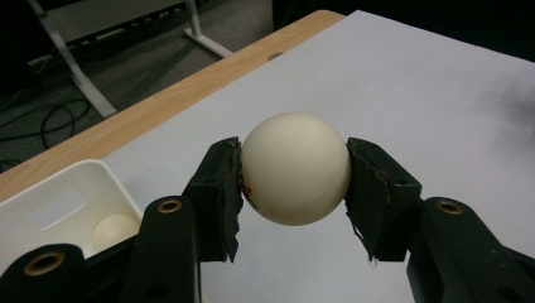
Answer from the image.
What width must the gripper clear to close on the white ball at (295, 163)?
A. 3.8 cm
B. 2.1 cm
C. 1.2 cm
Answer: A
